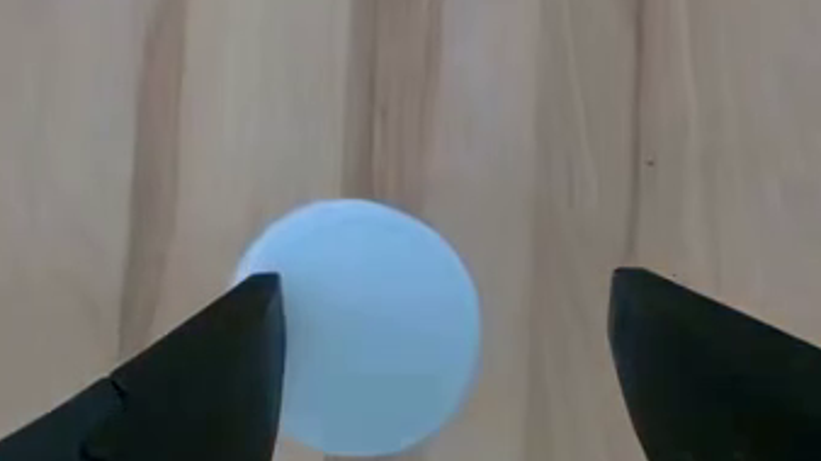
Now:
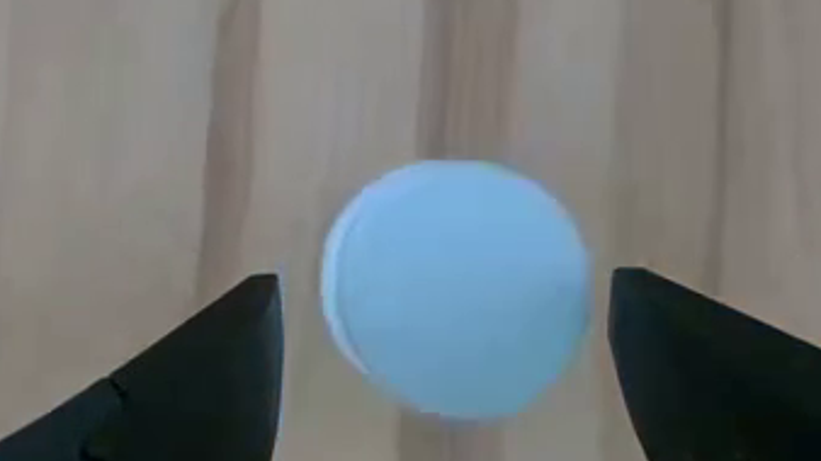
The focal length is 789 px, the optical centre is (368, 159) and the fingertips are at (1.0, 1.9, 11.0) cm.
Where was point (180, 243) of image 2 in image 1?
[104, 265]
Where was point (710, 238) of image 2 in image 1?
[626, 247]
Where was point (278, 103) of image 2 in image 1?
[204, 120]
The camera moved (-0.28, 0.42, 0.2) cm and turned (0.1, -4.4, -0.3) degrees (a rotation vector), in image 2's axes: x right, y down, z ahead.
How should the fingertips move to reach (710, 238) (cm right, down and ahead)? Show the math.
In image 1: (626, 247)
Lens distortion: small
Corrected for the turn = (626, 247) rotated by (-0.1, 4.4, 0.3) degrees = (695, 253)
Parallax in x = 695 − 710 = -15 px
Pixels from centre = 695 − 368 = 327 px
Depth = (focal length × move right − pixels from centre × move ahead) / parallax = (789 × (-0.28) − 327 × 0.2) / (-15) = (-220.92 − 65.4) / (-15) = -286.32 / (-15) = 19.1 cm
Right of the camera = (x − centre x) × depth / focal length = (710 − 368) × 19.1 / 789 = 8.3 cm
Down from the camera = (y − centre y) × depth / focal length = (238 − 159) × 19.1 / 789 = 1.9 cm
Offset = (right, down, depth) − fingertips = (8.3, 1.9, 19.1) − (1.0, 1.9, 11.0) = (7.3, 0.0, 8.1) cm
Between the fingers? no
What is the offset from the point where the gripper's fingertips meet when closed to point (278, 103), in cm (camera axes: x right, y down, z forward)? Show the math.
In image 1: (204, 120)
Lens distortion: small
Corrected for the turn = (204, 120) rotated by (-0.1, 4.4, 0.3) degrees = (267, 121)
Parallax in y = 121 − 103 = 18 px
Pixels from centre = 121 − 159 = -38 px
Depth = (focal length × move down − pixels from centre × move ahead) / parallax = (789 × 0.42 − (-38) × 0.2) / 18 = (331.38 − (-7.6)) / 18 = 338.98 / 18 = 18.8 cm
Right of the camera = (x − centre x) × depth / focal length = (278 − 368) × 18.8 / 789 = -2.1 cm
Down from the camera = (y − centre y) × depth / focal length = (103 − 159) × 18.8 / 789 = -1.3 cm
Offset = (right, down, depth) − fingertips = (-2.1, -1.3, 18.8) − (1.0, 1.9, 11.0) = (-3.1, -3.2, 7.8) cm
Between the fingers? no
